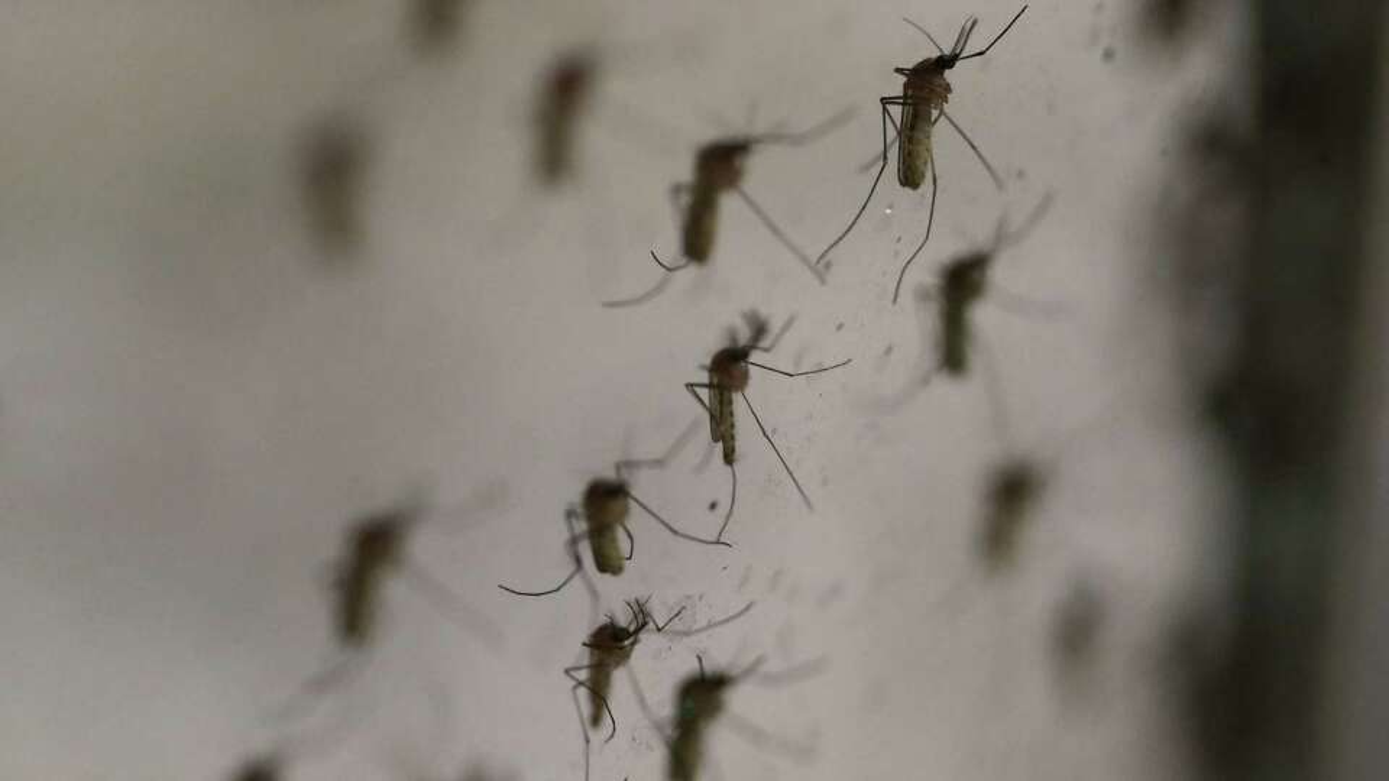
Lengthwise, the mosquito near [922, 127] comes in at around 0.4 inches.
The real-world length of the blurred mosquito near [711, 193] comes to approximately 0.4 inches.
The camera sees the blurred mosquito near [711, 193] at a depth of 2.5 inches.
